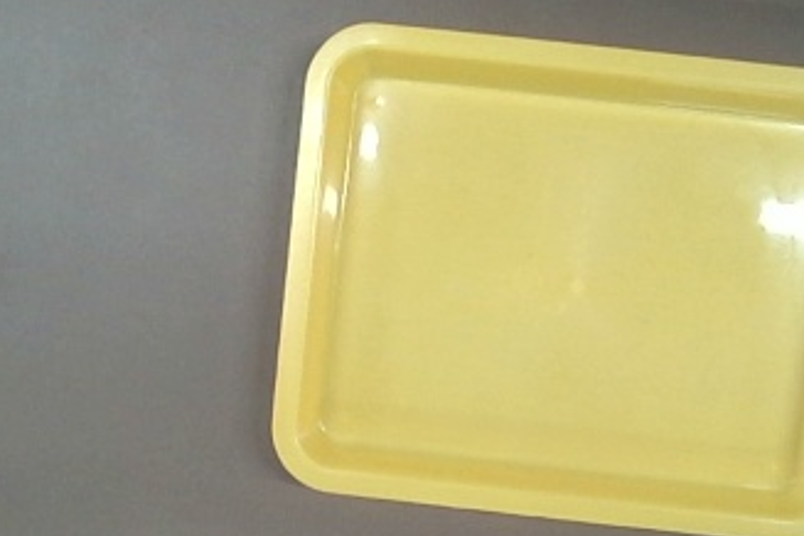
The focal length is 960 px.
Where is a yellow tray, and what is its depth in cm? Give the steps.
Location: (586, 281)
Endpoints: (560, 516), (612, 49)
Size in the image = sqrt((612 - 560)^2 + (516 - 49)^2) = 470 px
Physical size ≈ 26.4 cm
Distance from the camera = focal length * physical size / size in the image = 960 * 26.4 / 470 = 53.9 cm
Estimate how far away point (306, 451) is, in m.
0.547
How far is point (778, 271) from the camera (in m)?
0.553
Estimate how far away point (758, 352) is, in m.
0.556
